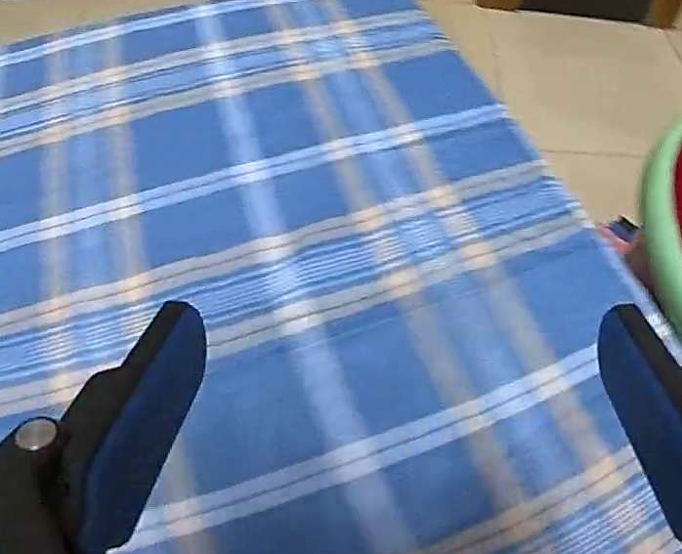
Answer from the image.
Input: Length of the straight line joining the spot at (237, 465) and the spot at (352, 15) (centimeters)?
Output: Roughly 29.2cm
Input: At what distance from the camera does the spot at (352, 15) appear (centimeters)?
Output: Roughly 37.1cm
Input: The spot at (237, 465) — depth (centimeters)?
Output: Roughly 21.5cm
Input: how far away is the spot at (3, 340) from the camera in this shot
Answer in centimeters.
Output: Roughly 23.6cm
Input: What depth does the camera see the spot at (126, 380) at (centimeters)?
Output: Roughly 9.3cm
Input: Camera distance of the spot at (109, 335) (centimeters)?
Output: Roughly 24.2cm
